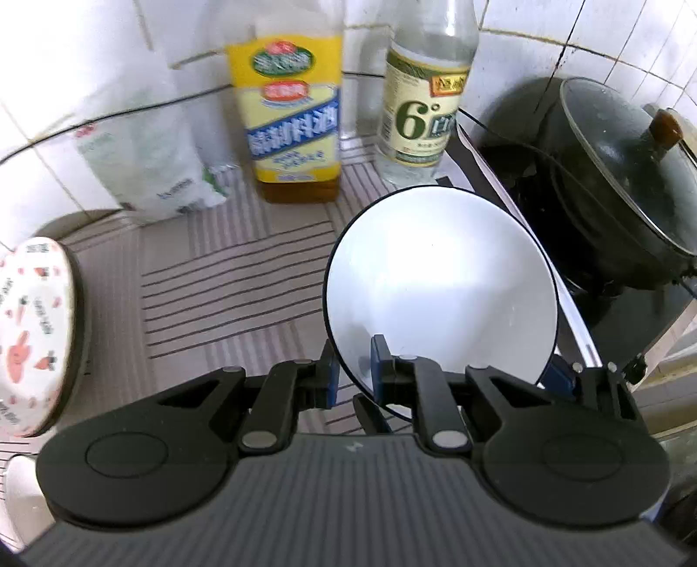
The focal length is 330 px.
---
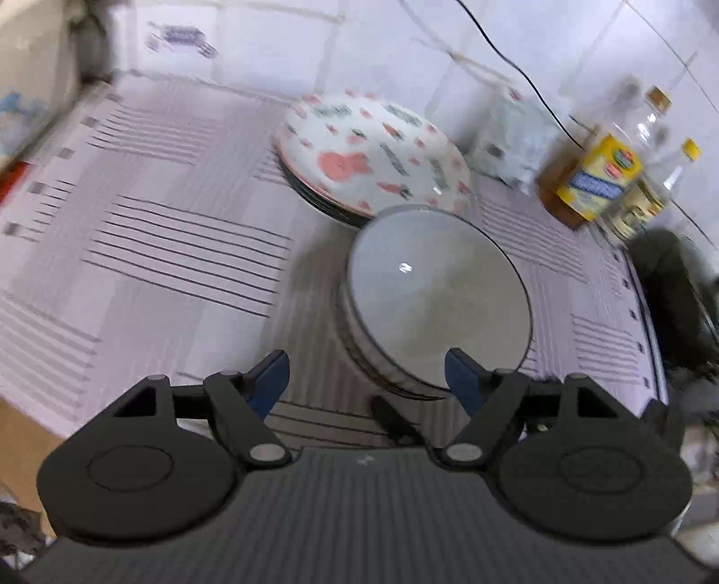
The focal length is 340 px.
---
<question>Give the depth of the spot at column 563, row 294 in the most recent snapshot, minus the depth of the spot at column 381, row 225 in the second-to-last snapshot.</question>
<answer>18.9 centimetres</answer>
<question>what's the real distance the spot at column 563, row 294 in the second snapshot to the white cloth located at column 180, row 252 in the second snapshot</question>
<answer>41.3 centimetres</answer>
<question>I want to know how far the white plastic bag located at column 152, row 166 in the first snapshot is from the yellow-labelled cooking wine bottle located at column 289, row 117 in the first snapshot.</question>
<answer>11.8 centimetres</answer>
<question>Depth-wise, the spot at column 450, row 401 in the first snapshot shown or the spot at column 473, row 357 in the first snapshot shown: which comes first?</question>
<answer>the spot at column 450, row 401 in the first snapshot shown</answer>
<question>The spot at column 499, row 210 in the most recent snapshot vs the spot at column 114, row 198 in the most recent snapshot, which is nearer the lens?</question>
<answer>the spot at column 114, row 198 in the most recent snapshot</answer>
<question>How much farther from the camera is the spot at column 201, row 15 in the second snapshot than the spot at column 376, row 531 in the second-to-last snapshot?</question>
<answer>25.2 centimetres</answer>
